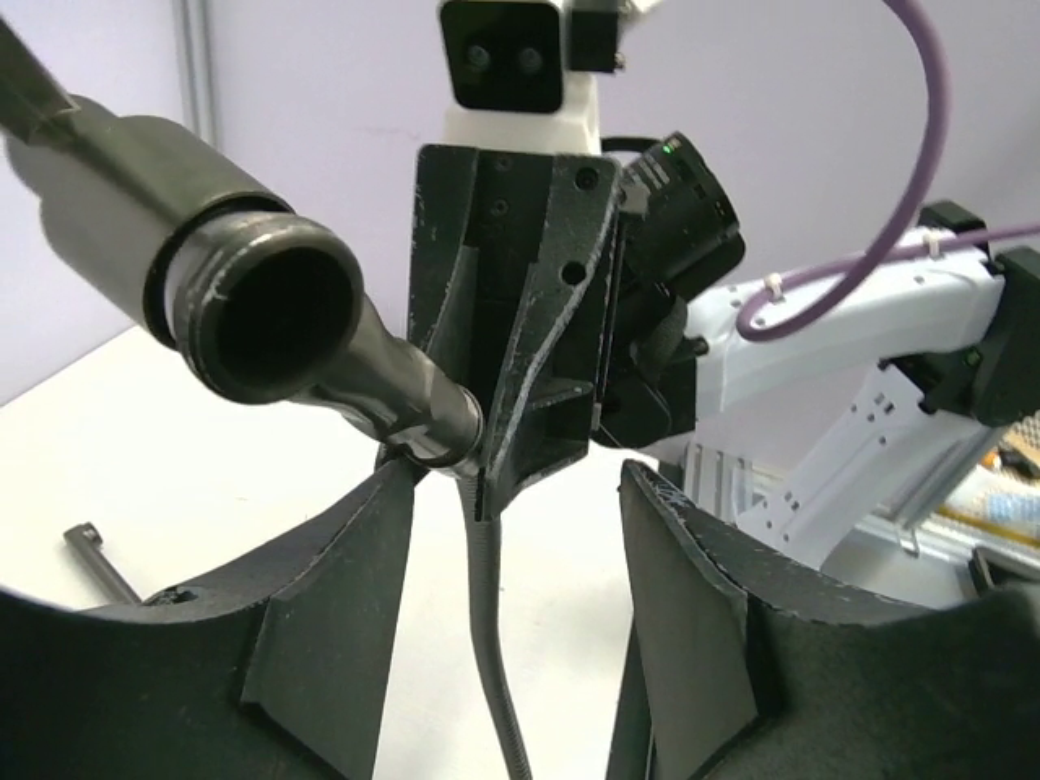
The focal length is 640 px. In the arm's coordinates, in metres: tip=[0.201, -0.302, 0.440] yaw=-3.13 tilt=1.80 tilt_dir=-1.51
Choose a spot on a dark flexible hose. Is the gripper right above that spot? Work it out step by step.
Dark flexible hose: pixel (481, 528)
Spot straight below the gripper: (504, 512)
Offset right in the image ≈ -0.004 m
Offset up in the image ≈ 0.001 m
Image right, in the arm's axes = (cos(yaw), sin(yaw)) = (cos(-3.13), sin(-3.13)) = (-1.000, -0.012)
Image up, in the arm's axes = (-sin(yaw), cos(yaw)) = (0.012, -1.000)
Move = offset right · image right + offset up · image up = -0.004 · (-1.000, -0.012) + 0.001 · (0.012, -1.000) = (0.004, -0.001) m
Goal = tip + move = (0.201, -0.302) + (0.004, -0.001) = (0.205, -0.303) m
Distance to move = √(0.004² + (-0.001)²) = 0.004 m
Lined up (within 0.02 m)? 0.004 < 0.02, so yes
